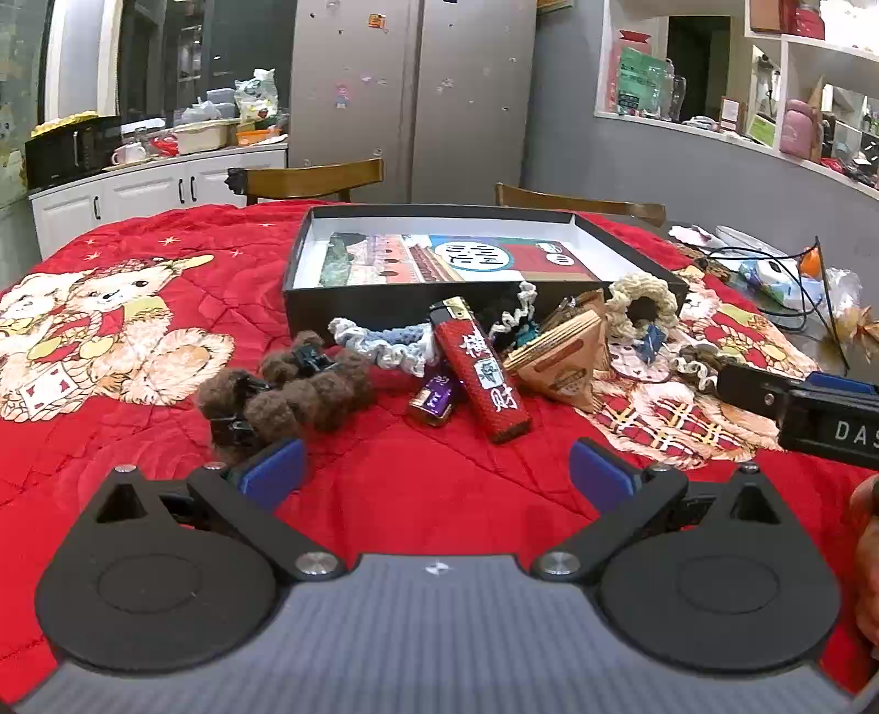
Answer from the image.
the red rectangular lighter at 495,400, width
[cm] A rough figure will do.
Around 2 centimeters
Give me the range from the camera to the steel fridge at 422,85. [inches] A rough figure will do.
Around 51 inches
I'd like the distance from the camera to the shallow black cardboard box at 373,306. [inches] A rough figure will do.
Around 10 inches
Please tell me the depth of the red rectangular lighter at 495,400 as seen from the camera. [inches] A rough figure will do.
Around 8 inches
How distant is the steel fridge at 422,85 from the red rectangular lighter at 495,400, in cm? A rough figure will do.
Around 146 centimeters
